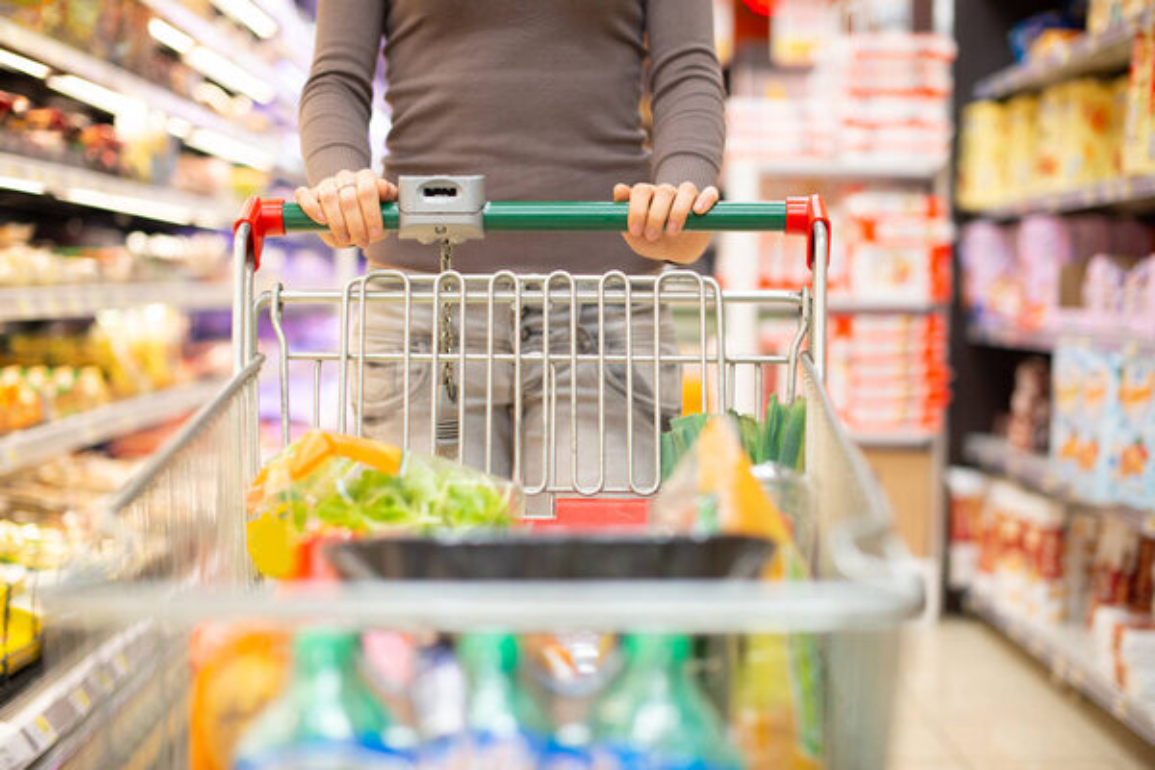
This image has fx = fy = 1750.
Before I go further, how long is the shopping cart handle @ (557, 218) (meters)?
0.56 meters
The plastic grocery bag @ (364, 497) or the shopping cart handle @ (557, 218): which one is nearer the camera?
The plastic grocery bag
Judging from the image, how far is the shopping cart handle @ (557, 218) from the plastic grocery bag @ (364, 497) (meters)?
0.36 meters
